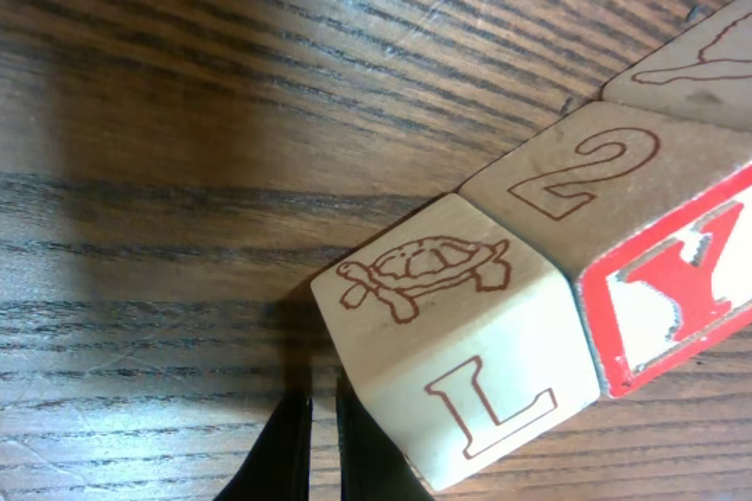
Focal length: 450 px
Q1. fingertips—the pale wooden block near <698, 81> distance?
A1. 8.9 cm in a straight line.

Q2. fingertips—the turtle block near <447, 304> distance?
A2. 4.5 cm in a straight line.

Q3. fingertips—the turtle drawing near <432, 263> distance?
A3. 4.4 cm in a straight line.

